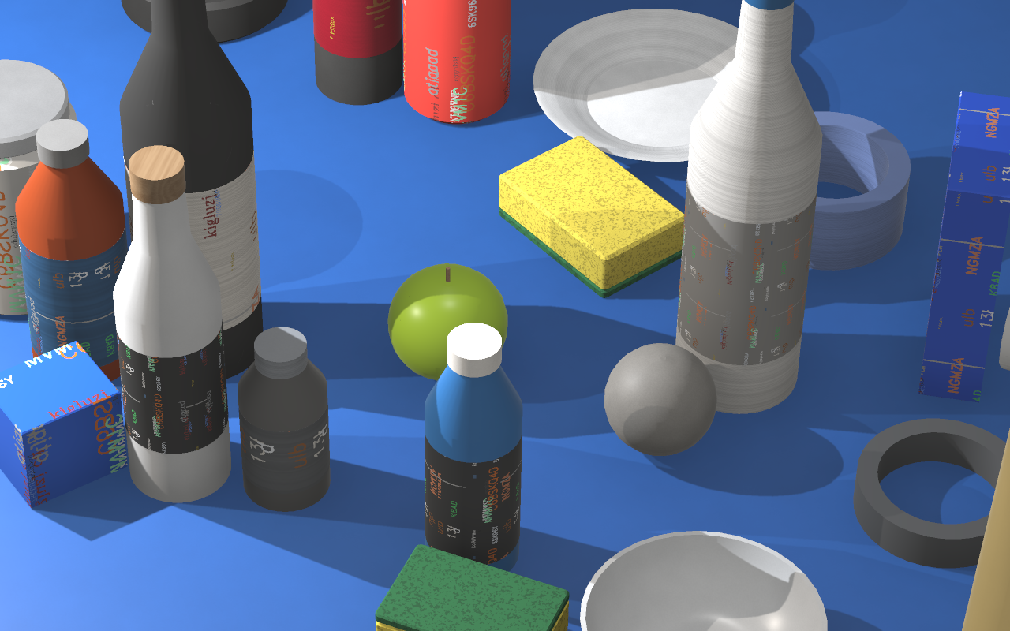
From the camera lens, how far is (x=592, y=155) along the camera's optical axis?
1.975 meters

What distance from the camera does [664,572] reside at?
1.717m

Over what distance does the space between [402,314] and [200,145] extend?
174 mm

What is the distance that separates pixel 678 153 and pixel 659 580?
15.45 inches

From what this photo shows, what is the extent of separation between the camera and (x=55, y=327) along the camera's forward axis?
182.4 centimetres

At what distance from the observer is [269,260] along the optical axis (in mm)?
1945

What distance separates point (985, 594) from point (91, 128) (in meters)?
0.878

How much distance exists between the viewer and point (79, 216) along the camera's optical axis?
177.4 centimetres

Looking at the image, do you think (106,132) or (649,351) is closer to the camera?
(649,351)

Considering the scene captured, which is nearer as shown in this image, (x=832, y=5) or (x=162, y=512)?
(x=162, y=512)

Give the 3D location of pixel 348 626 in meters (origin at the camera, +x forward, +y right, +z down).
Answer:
(1.711, -0.088, 0.175)

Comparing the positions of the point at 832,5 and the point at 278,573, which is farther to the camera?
the point at 832,5

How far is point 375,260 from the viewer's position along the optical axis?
76.64 inches

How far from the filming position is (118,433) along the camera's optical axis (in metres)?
1.782

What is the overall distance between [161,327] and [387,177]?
0.353 metres

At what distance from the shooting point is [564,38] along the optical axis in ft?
6.868

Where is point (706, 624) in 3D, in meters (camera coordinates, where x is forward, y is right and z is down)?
(1.710, 0.113, 0.173)
